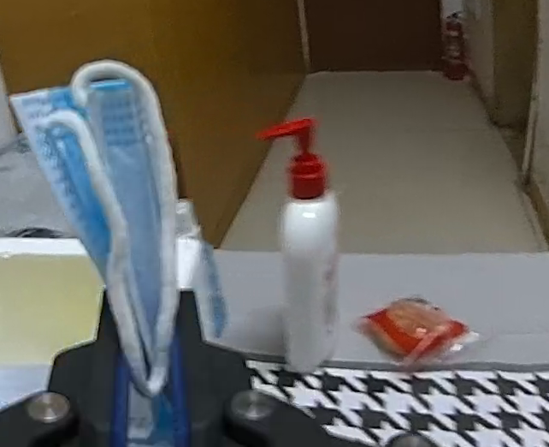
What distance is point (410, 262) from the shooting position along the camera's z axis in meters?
0.531

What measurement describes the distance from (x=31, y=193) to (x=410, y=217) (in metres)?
1.420

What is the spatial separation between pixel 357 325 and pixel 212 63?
1.525m

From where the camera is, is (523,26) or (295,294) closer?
(295,294)

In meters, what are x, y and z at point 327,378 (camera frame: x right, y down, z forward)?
(0.046, 0.125, 0.412)

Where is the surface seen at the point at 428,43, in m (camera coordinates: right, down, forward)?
(1.185, -1.262, 3.589)

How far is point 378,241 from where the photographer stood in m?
1.945

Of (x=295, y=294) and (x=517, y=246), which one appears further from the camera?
(x=517, y=246)

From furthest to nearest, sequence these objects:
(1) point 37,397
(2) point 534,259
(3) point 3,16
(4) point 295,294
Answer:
1. (3) point 3,16
2. (2) point 534,259
3. (4) point 295,294
4. (1) point 37,397

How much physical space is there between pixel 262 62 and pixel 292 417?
8.521 ft

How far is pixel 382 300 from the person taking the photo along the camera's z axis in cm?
48.7

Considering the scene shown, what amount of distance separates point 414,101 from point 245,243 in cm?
173.6

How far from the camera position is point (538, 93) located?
188.6 centimetres

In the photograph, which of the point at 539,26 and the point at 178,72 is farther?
the point at 539,26

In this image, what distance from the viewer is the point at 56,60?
1443 millimetres

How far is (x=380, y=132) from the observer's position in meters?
2.790

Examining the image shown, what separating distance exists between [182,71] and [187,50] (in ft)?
0.269

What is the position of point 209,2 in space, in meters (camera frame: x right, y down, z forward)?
(-0.212, -0.785, 1.752)

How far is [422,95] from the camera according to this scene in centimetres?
322.8

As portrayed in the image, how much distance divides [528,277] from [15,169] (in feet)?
4.577

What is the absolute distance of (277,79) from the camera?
287.5 centimetres

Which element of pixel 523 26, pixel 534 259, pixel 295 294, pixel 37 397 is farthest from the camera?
pixel 523 26

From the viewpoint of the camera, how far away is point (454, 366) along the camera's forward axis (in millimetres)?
404
